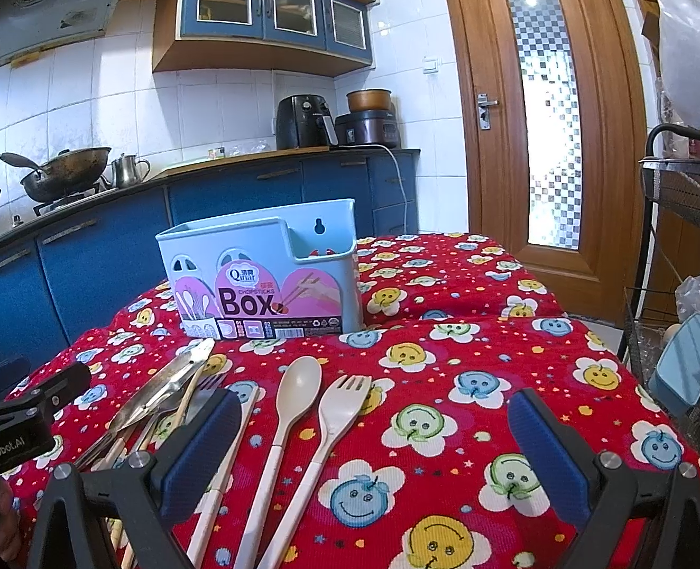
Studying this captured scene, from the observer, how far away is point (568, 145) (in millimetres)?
1072

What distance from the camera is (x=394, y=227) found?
1.534 metres

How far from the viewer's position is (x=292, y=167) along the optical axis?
1.027 metres

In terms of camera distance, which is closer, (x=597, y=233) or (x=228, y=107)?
(x=597, y=233)

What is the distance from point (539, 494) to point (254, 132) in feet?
5.379

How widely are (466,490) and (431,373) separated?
9.4 centimetres

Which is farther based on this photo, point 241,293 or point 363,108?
point 363,108

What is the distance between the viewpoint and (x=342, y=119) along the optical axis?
4.893ft

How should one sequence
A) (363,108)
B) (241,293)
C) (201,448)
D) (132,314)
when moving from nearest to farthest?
(201,448)
(241,293)
(132,314)
(363,108)

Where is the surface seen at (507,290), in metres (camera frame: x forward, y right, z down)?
(0.312, 0.164, 0.005)

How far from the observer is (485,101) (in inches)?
48.41

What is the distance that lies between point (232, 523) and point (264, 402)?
0.301 ft

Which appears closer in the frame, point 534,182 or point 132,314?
point 132,314

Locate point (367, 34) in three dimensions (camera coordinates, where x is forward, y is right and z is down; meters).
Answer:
(1.414, 0.068, -1.400)

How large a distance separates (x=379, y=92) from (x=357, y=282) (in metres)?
1.458

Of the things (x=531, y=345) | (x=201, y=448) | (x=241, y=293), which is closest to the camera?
(x=201, y=448)

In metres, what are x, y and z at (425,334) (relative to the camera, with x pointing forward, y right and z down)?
(0.249, 0.060, 0.039)

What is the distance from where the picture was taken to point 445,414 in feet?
0.542

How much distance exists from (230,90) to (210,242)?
4.601 feet

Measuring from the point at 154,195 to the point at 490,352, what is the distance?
83.0 cm

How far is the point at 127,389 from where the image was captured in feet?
0.727

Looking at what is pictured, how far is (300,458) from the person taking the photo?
0.494 ft

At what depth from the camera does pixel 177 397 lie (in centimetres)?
20.9
